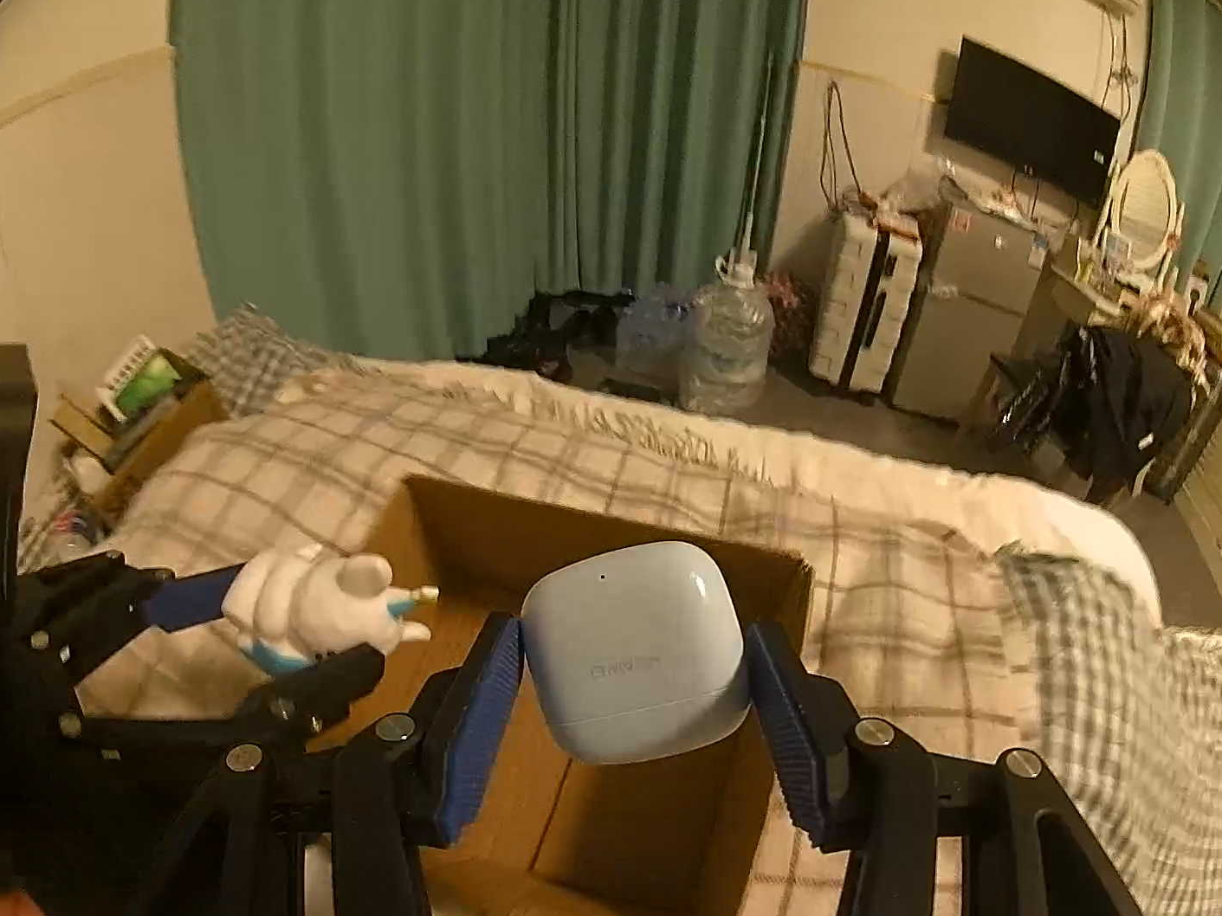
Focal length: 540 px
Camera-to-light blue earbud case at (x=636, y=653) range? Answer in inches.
Maybe 4.1 inches.
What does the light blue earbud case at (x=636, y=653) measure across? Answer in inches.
Something like 1.8 inches.
